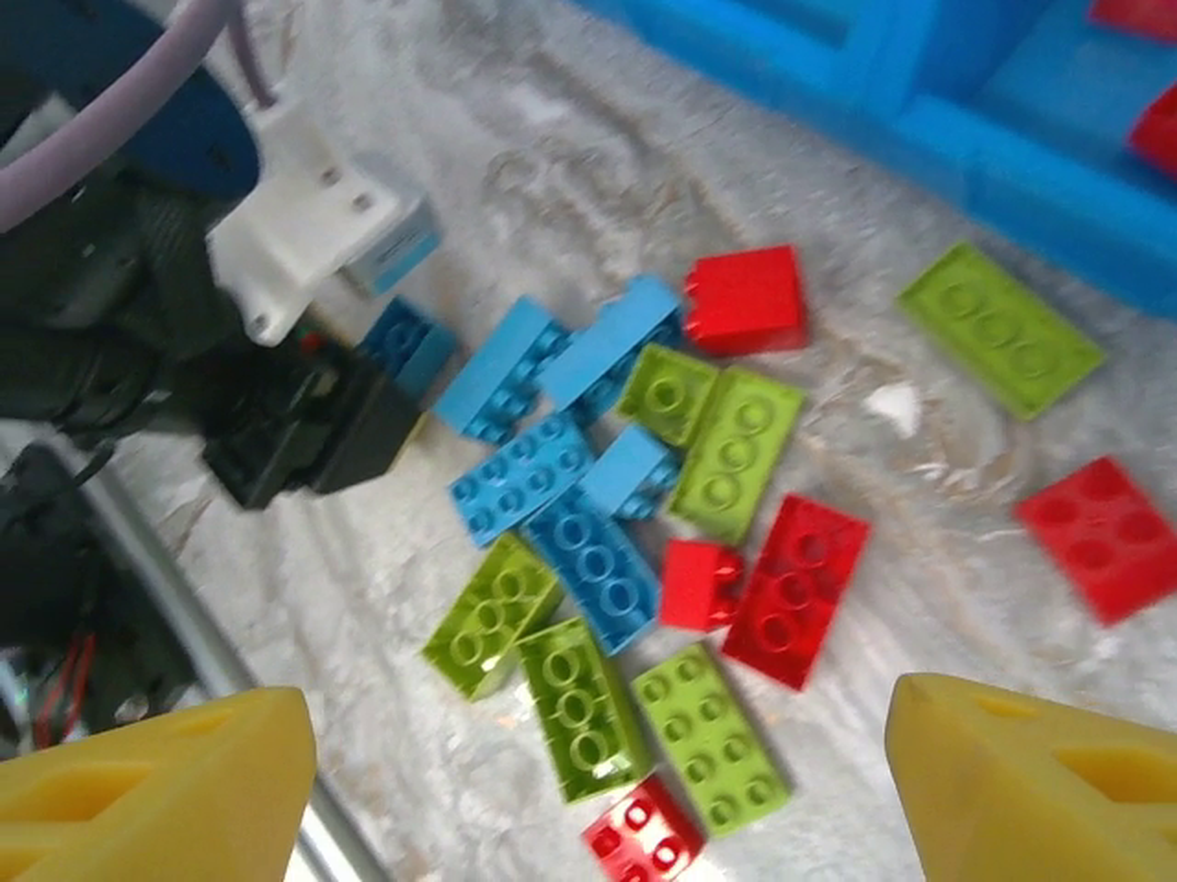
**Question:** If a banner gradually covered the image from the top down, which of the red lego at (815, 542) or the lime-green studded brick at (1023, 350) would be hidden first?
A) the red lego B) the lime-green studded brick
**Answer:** B

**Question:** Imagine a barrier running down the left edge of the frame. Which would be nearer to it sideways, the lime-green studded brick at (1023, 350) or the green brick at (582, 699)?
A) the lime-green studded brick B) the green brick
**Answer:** B

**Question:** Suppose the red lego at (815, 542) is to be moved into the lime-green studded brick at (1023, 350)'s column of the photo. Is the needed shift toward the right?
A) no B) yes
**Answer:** B

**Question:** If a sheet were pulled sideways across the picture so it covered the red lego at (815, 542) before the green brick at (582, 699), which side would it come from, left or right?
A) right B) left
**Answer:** A

